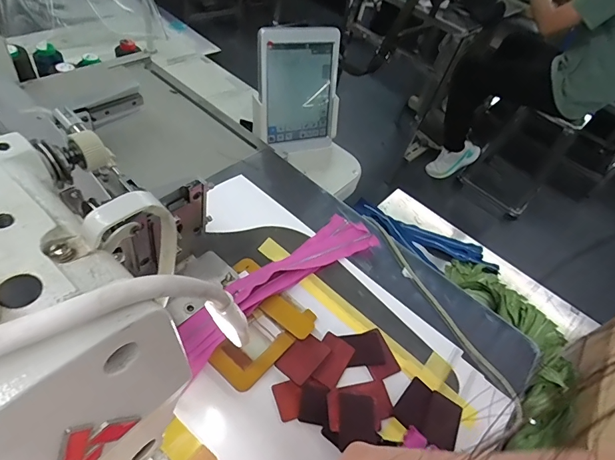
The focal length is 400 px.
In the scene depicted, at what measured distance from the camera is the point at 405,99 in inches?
101.24

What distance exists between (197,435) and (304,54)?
593mm

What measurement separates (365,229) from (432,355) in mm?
178

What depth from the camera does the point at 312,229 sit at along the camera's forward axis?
1.727 ft

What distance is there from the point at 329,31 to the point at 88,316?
676 millimetres

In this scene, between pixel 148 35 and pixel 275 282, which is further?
pixel 148 35

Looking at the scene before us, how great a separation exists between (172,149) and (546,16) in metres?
2.149

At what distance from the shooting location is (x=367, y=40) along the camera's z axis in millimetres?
1842

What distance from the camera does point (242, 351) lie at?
1.304ft

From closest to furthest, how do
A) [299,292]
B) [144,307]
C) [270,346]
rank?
[144,307] < [270,346] < [299,292]

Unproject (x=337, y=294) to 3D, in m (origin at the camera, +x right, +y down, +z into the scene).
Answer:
(0.035, 0.076, 0.467)

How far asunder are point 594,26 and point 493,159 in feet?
2.511

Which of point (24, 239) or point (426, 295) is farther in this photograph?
point (426, 295)

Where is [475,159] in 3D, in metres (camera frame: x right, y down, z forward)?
(0.839, -0.350, 2.001)

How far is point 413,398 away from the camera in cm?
40.4

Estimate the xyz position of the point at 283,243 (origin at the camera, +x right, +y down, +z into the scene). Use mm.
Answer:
(-30, 17, 500)

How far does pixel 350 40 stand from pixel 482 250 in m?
1.436

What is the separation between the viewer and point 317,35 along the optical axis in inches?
26.57

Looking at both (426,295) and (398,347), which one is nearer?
(398,347)

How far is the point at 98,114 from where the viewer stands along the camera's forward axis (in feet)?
1.711

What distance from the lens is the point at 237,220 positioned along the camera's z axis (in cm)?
51.7

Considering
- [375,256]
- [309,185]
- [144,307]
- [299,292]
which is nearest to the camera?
[144,307]

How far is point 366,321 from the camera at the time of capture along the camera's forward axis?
451 millimetres
